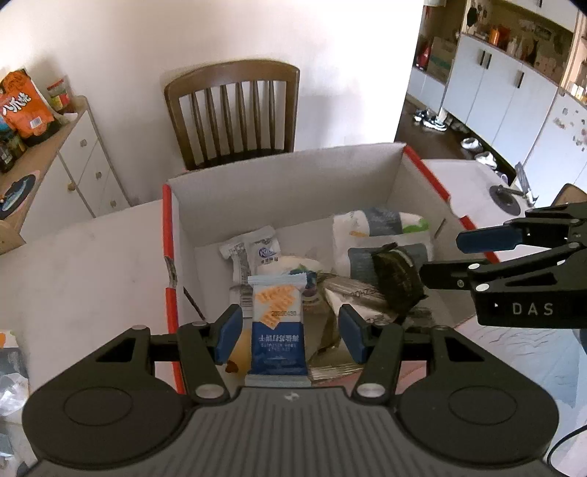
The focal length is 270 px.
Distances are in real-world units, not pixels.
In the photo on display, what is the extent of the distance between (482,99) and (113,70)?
7.960 ft

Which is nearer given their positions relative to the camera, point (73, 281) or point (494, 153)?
point (73, 281)

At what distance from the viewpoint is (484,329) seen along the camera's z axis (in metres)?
0.267

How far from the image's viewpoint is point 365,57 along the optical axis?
86.5 cm

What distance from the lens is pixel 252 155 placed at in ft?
3.290

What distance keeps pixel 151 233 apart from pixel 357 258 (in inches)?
10.63

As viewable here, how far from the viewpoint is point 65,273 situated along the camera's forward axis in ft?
0.974

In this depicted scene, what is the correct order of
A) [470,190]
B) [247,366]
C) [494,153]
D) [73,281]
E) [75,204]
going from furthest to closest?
1. [494,153]
2. [75,204]
3. [470,190]
4. [73,281]
5. [247,366]

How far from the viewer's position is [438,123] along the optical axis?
208.3 centimetres

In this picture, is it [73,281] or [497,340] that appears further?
[73,281]

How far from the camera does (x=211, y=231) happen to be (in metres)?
0.315

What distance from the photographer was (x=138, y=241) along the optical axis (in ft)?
1.099

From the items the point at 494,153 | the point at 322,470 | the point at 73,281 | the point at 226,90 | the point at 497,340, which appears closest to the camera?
the point at 322,470

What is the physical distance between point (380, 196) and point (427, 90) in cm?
259.1

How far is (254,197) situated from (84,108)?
825 mm

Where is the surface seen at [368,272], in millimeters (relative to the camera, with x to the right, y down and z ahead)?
(78, 27, 265)

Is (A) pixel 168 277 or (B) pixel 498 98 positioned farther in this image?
(B) pixel 498 98

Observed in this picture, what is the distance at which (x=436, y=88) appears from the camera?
2.021m

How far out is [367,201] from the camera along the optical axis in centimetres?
36.0

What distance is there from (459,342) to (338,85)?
43.42 inches

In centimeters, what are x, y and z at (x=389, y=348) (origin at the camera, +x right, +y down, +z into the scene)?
(3.2, 3.3, 8.0)

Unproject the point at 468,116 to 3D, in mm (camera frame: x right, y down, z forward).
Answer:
(1537, -1106, 1817)

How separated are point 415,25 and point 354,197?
40.48 inches
